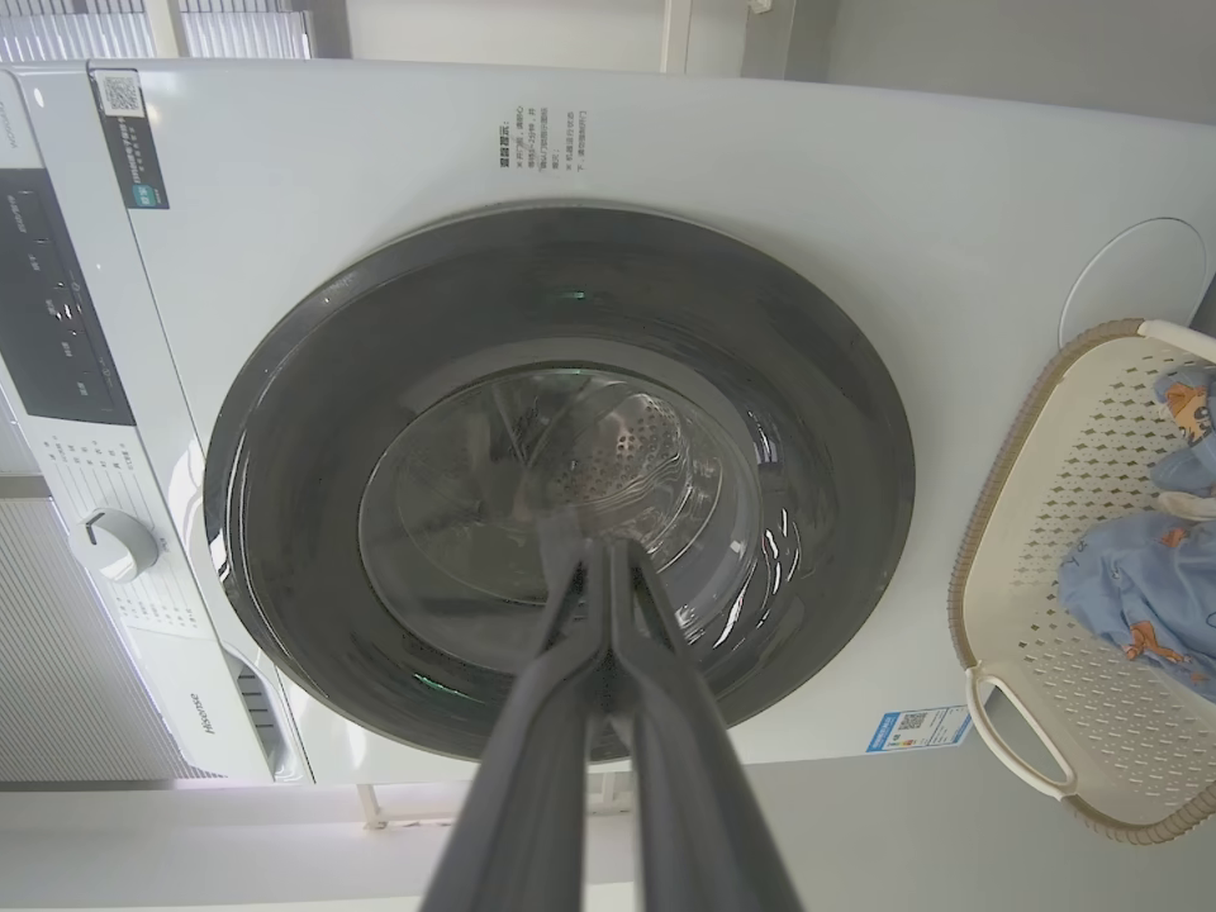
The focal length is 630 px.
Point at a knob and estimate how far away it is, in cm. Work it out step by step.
Position in the image: (112, 540)
Edge pixels: (86, 518), (140, 571)
Span in pixels = √((140 − 86)² + (571 − 518)²) = 76 px
Real span ≈ 4.9 cm
Depth = focal length × real span / span in pixels = 630 × 4.9 / 76 = 40.6 cm
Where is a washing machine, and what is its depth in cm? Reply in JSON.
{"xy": [409, 305], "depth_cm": 31.5}
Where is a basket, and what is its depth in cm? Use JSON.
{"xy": [1164, 758], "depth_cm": 38.6}
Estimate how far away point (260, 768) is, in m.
0.564
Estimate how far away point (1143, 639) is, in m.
0.369
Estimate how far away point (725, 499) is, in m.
0.479
